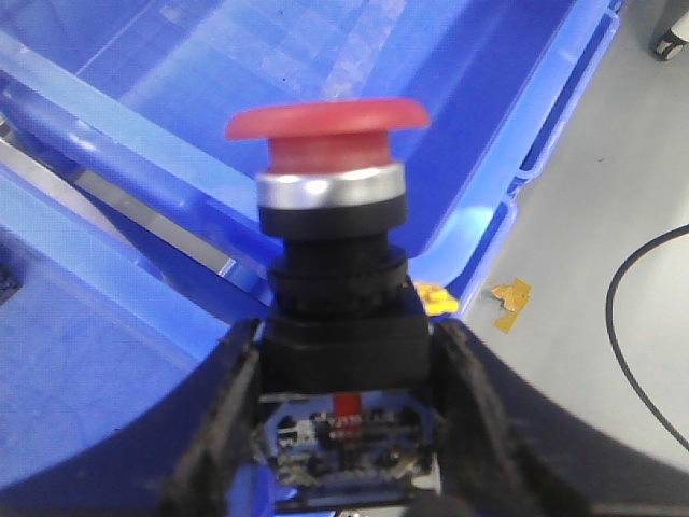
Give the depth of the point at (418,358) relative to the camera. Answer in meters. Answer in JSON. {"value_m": 0.102}
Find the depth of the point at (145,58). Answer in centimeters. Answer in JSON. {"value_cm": 42.6}
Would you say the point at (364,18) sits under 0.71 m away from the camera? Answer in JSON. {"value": true}
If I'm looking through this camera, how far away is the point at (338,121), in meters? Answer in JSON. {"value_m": 0.096}
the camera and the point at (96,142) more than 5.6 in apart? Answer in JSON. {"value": true}
